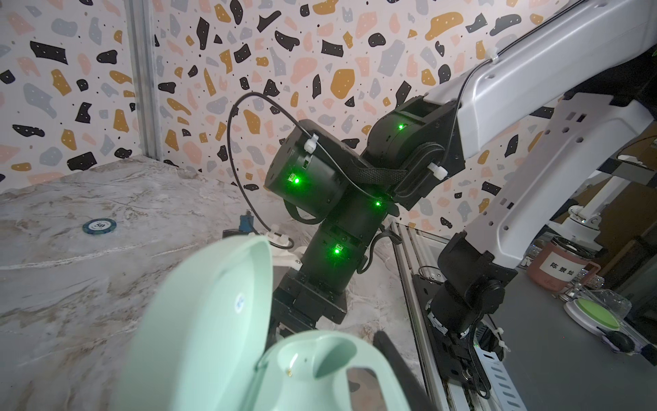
Give me the range from the camera to the poker chip at 100,226.
about 37.4 centimetres

Give me the range from the camera to the spot at 393,324.
about 37.0 centimetres

Give me the range from the camera to the spot at 227,112.
about 61.6 centimetres

Give me the range from the camera to the spot at 456,220.
about 66.9 centimetres

